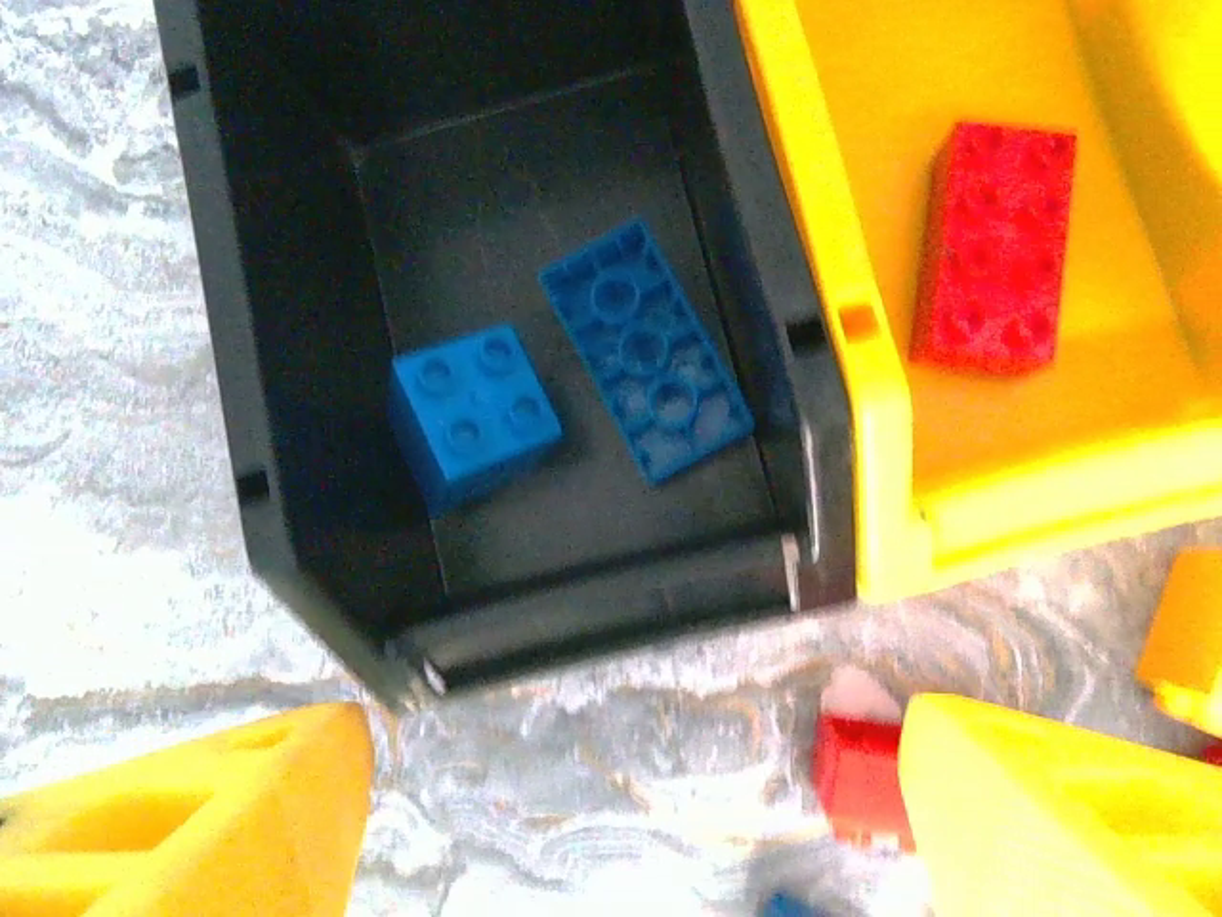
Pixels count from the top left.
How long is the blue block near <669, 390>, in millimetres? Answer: 64 millimetres.
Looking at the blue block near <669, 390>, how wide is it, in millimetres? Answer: 32 millimetres.
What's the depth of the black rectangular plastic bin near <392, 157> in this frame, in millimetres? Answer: 235 millimetres.
